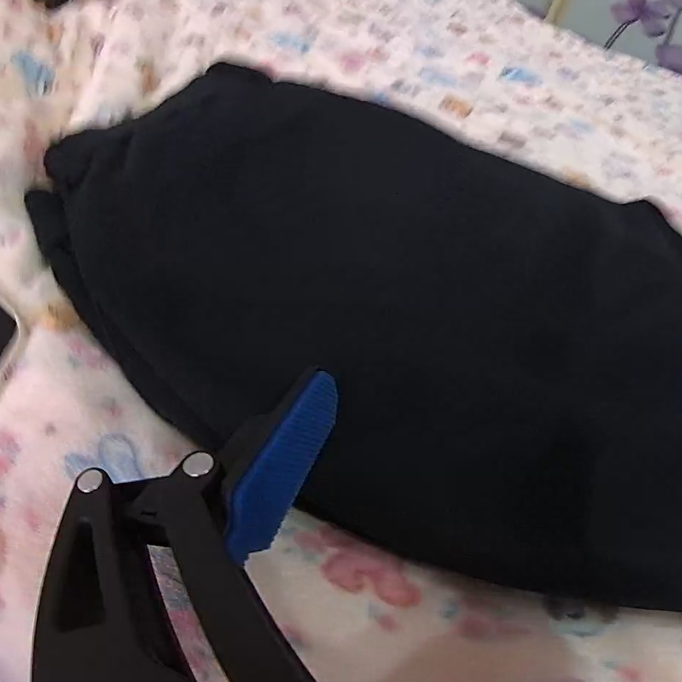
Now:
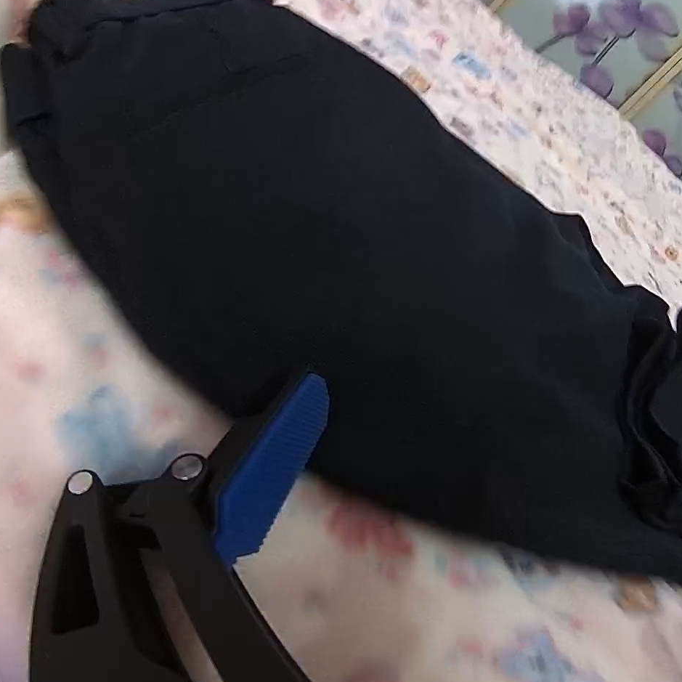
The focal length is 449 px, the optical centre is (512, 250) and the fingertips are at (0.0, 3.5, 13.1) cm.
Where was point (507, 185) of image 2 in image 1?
[555, 189]
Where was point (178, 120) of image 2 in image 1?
[175, 217]
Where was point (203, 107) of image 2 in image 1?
[198, 198]
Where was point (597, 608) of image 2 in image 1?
[661, 656]
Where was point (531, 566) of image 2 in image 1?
[581, 615]
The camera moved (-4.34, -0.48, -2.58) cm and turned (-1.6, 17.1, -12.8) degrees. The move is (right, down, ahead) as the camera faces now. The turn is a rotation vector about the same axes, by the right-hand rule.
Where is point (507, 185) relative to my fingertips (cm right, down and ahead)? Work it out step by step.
Same point in image 1: (555, 189)
Lens distortion: small
With the camera's turn undone = (555, 189) rotated by (1.6, -17.1, 12.8) degrees = (435, 171)
Disparity in x = 435 - 507 = -72 px
Pixels from centre = 435 - 512 = -77 px
Depth = (focal length * move right - pixels from centre * move ahead) / disparity = (449 * (-4.34) - (-77) * (-2.58)) / (-72) = (-1948.66 - 198.66) / (-72) = -2147.32 / (-72) = 29.8 cm
Right of the camera = (x - centre x) * depth / focal length = (507 - 512) * 29.8 / 449 = -0.3 cm
Down from the camera = (y - centre y) * depth / focal length = (185 - 250) * 29.8 / 449 = -4.3 cm
Offset = (right, down, depth) - fingertips = (-0.3, -4.3, 29.8) - (0.0, 3.5, 13.1) = (-0.3, -7.8, 16.7) cm
Between the fingers? no
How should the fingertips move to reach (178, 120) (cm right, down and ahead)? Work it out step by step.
Same point in image 1: (175, 217)
Lens distortion: too large to triangulate
Depth by eye: about 12.0 cm
Right of the camera: about -11.7 cm
Down from the camera: about -4.5 cm
Offset = (right, down, depth) - fingertips = (-11.7, -4.5, 12.0) - (0.0, 3.5, 13.1) = (-11.7, -8.0, -1.1) cm
Between the fingers? no
